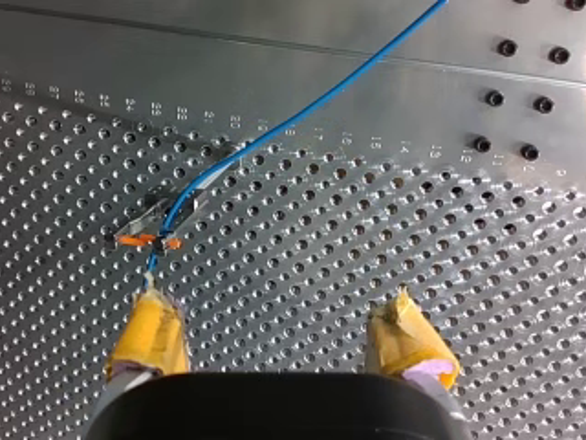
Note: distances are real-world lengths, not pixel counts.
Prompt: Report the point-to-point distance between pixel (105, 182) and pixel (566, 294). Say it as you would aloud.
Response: thirty-five centimetres

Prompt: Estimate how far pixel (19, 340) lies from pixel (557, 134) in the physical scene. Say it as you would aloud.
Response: forty-seven centimetres

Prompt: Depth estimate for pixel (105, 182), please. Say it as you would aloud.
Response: forty-three centimetres

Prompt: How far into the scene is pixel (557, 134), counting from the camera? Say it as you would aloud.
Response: thirty-six centimetres

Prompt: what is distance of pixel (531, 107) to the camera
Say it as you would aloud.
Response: thirty-six centimetres

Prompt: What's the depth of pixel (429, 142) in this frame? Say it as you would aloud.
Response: thirty-eight centimetres

